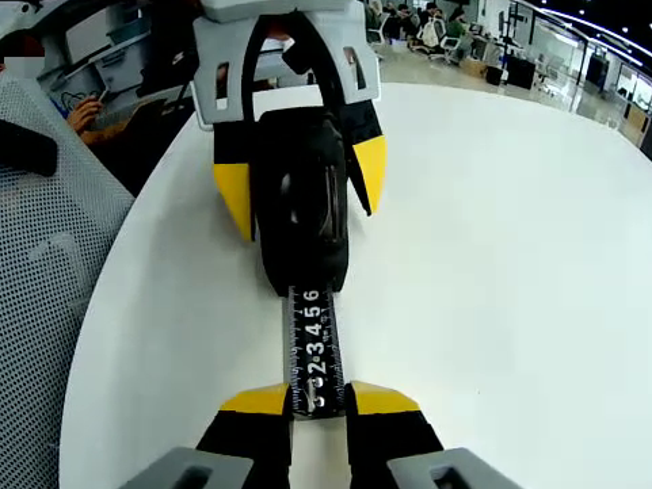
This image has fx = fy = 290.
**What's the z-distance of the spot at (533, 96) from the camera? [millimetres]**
2994 mm

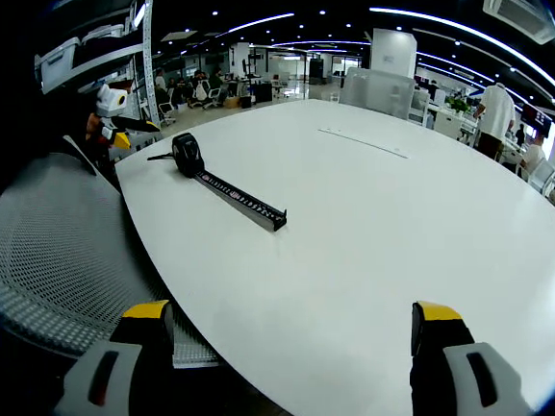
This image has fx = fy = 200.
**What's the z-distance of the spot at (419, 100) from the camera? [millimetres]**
2194 mm

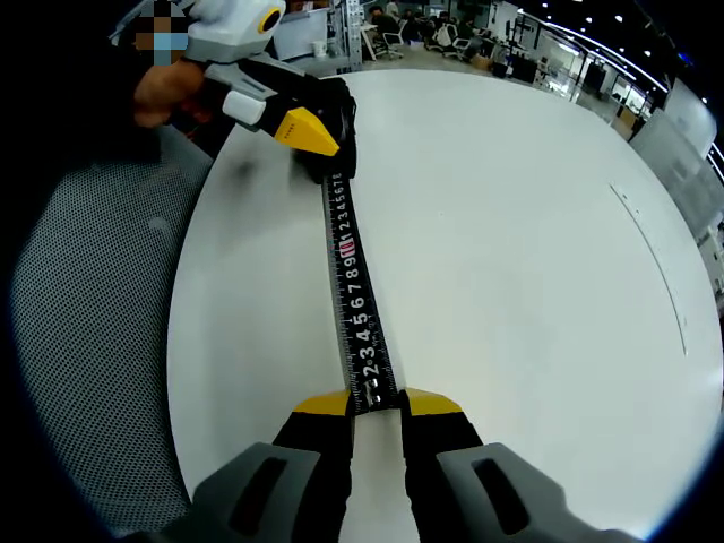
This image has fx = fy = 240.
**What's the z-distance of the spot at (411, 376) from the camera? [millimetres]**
128 mm

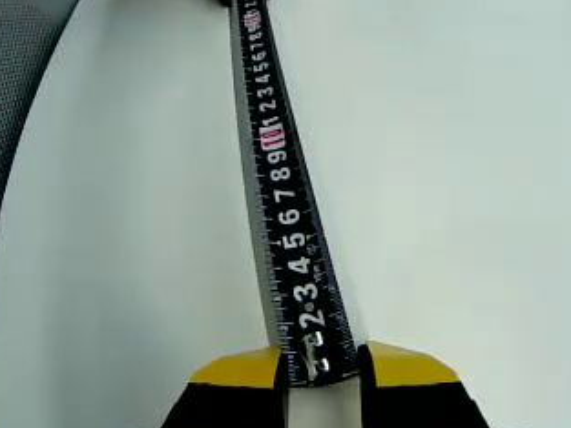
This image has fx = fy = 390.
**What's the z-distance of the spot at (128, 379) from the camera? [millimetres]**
133 mm

